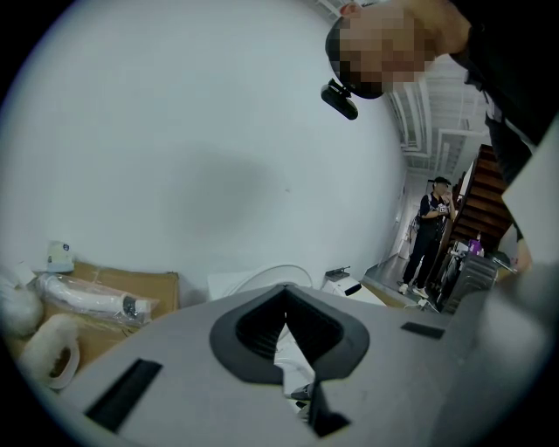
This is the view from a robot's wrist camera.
(1) In this picture, how far from the camera is the surface at (173, 245)?
Solution: 363 mm
(2) In this picture, how far from the camera is the surface at (367, 263)?
Solution: 1693 mm
(3) In this picture, how far from the camera is the surface at (194, 290)?
Solution: 437 mm
(4) In this picture, how far from the camera is the surface at (223, 275)?
Solution: 384 mm
(5) In this picture, how far from the camera is the surface at (258, 106)?
Solution: 392 mm
(6) In this picture, how far from the camera is the surface at (162, 262)?
Solution: 350 mm
(7) does the camera sit more than 600 mm from the surface at (381, 161)
Solution: Yes
